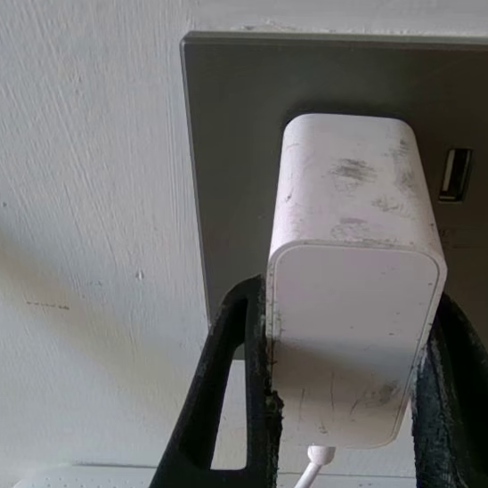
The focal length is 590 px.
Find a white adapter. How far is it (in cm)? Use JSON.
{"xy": [354, 269], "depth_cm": 9.7}
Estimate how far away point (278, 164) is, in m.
0.130
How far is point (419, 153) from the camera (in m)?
0.127
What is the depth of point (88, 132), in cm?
13.7
